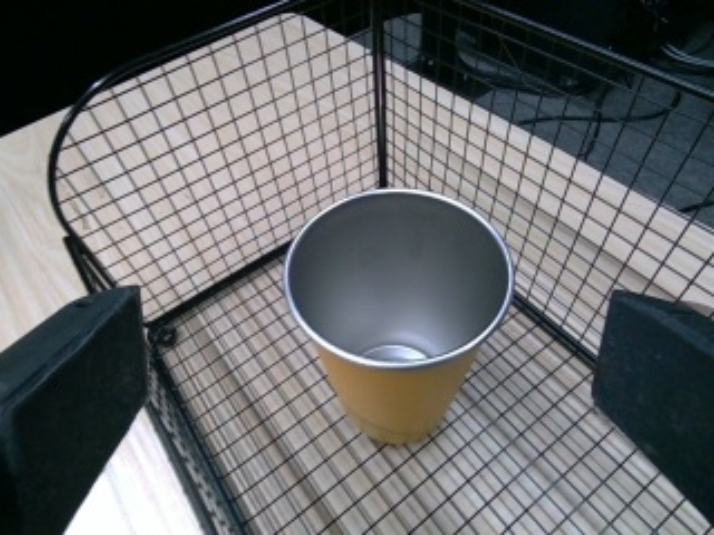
Query: How far off is the spot at column 500, row 384 from whoever took this picture?
Result: roughly 0.276 meters
Query: Please report the distance between the lens and the spot at column 654, row 224.
Result: roughly 0.344 meters
Query: How far apart, point to point, are the spot at column 500, row 384 and the spot at column 558, row 83?
Result: roughly 1.528 meters
Query: The spot at column 558, row 83 vs the spot at column 204, row 208: how much deeper into the scene is the first?
Result: roughly 1.170 meters
Query: Can you tell if the spot at column 498, row 384 is more than 0.1 meters away from the camera?
Result: yes
Query: Estimate how far the spot at column 411, row 221 lies from the spot at column 639, row 99 in the physical scene.
Result: roughly 1.635 meters
